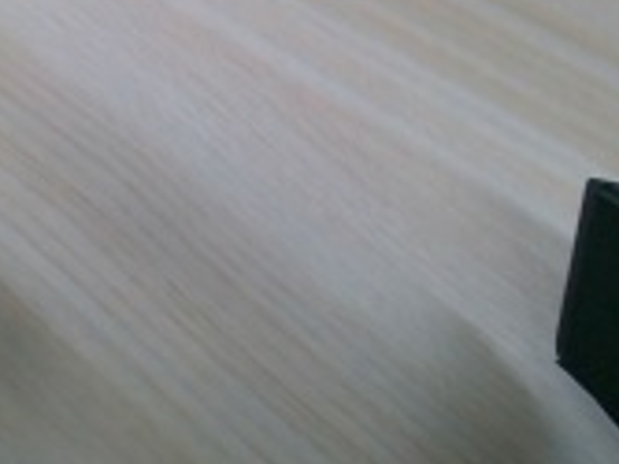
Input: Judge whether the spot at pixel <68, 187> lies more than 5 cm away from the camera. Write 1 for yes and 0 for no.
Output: 1
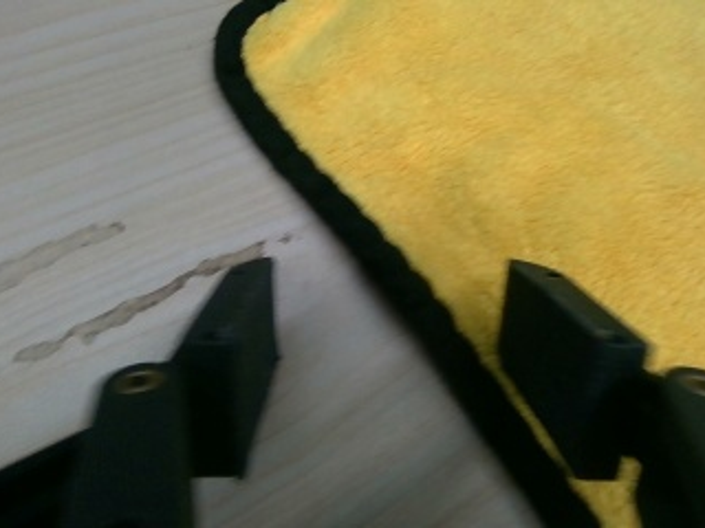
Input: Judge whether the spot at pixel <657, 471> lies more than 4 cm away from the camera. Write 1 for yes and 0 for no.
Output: 1
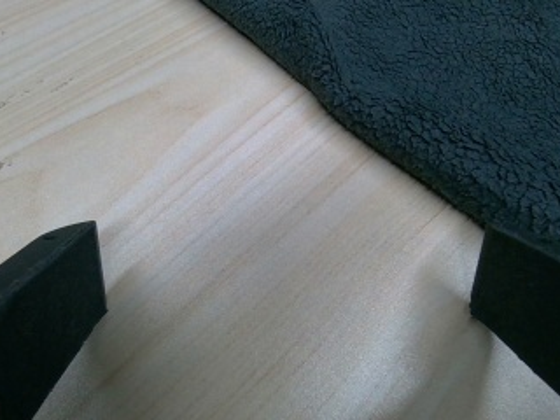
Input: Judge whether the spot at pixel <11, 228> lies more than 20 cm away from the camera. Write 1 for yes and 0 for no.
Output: 0
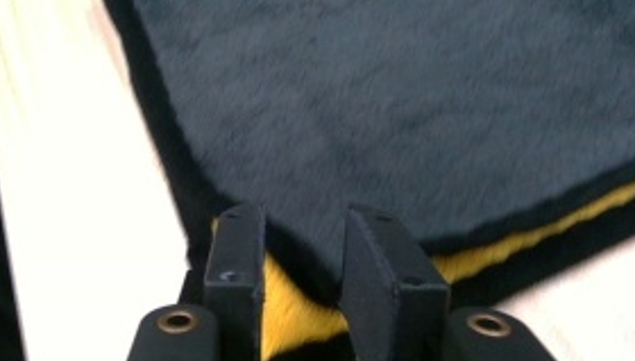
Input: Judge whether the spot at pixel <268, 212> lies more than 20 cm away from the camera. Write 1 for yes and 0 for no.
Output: 0
